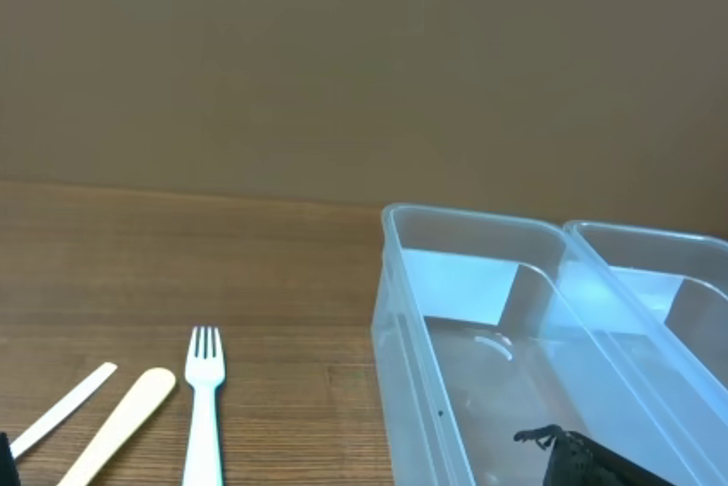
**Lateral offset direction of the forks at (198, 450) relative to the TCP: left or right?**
Left.

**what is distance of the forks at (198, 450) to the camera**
30.6 cm.

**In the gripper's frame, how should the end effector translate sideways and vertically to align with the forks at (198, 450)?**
Left 4.6 cm, then down 15.7 cm.

